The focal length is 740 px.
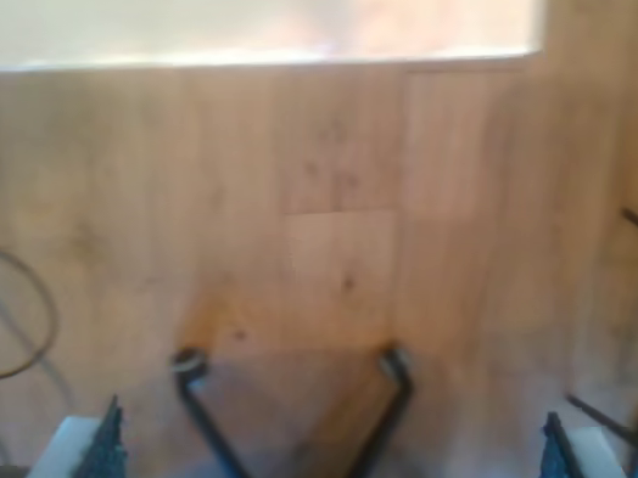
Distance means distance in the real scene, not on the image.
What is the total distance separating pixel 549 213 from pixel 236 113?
0.334m

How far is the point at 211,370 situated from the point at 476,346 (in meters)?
0.287

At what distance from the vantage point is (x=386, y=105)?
66.2 cm

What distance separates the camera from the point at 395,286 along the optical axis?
755 mm

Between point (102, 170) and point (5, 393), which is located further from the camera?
point (5, 393)

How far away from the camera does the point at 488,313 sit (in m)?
0.791

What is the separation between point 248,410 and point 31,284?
0.253 m

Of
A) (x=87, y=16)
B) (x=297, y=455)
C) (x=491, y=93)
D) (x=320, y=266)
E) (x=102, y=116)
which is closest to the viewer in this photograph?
(x=87, y=16)

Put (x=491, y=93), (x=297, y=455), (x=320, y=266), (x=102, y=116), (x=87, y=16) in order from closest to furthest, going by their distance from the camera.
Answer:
(x=87, y=16) < (x=102, y=116) < (x=491, y=93) < (x=320, y=266) < (x=297, y=455)

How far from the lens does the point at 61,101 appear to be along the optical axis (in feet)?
2.000

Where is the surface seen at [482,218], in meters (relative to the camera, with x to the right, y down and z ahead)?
(0.164, -0.021, 0.739)

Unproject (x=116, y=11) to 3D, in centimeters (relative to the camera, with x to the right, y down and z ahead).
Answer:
(-9.1, -10.3, 34.2)

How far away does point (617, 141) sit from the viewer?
730mm

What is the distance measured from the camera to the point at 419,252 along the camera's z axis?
0.743 m

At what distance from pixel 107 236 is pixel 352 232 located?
0.744 ft

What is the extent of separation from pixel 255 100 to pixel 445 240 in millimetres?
240

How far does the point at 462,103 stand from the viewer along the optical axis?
67.5cm

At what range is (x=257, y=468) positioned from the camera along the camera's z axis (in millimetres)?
808

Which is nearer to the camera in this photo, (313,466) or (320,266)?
(320,266)

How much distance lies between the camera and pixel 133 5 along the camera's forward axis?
0.342m

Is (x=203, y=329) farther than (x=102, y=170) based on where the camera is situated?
Yes

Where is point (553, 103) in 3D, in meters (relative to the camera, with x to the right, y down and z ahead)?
(0.219, -0.126, 0.693)

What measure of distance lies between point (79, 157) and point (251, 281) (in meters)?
0.195
